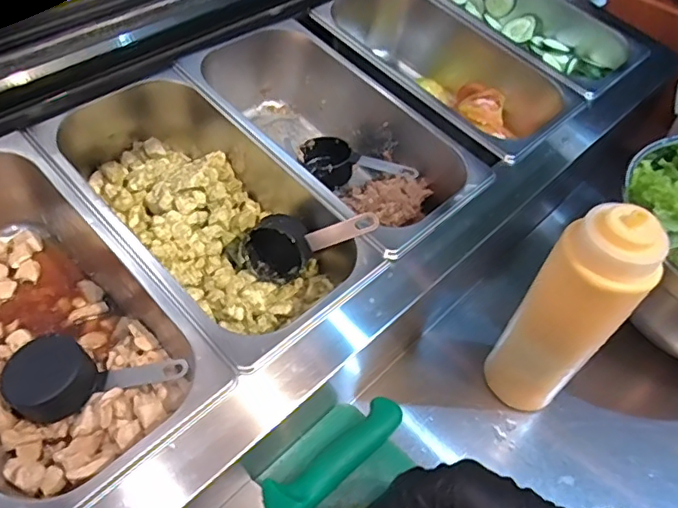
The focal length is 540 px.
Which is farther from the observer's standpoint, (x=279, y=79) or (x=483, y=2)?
(x=483, y=2)

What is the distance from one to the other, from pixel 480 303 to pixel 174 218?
0.330 meters

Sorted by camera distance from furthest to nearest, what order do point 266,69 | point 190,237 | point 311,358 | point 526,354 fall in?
point 266,69, point 190,237, point 526,354, point 311,358

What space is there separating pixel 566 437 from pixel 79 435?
41.6cm

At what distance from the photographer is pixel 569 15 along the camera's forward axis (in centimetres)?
80.8

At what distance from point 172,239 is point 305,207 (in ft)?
0.425

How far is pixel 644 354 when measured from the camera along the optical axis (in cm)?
56.2

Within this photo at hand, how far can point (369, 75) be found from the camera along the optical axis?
62.2cm

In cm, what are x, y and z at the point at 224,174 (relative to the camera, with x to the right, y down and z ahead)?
(-11.9, -8.3, 56.3)

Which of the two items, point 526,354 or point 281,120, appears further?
point 281,120

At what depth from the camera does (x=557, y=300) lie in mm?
402

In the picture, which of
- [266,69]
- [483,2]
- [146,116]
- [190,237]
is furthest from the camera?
[483,2]

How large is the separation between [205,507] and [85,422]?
0.367 feet

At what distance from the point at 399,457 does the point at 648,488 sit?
0.229 m

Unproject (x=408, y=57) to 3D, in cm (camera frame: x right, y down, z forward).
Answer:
(10.2, -28.9, 80.1)

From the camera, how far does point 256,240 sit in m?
0.541

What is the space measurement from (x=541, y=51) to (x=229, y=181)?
527mm

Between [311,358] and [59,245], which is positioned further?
[59,245]

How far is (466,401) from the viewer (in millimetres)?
520

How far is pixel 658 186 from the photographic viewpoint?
482 mm

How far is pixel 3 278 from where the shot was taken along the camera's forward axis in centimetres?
49.2

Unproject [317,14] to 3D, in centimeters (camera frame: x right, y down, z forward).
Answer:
(-2.7, -29.7, 67.1)

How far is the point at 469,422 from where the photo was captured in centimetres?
50.5
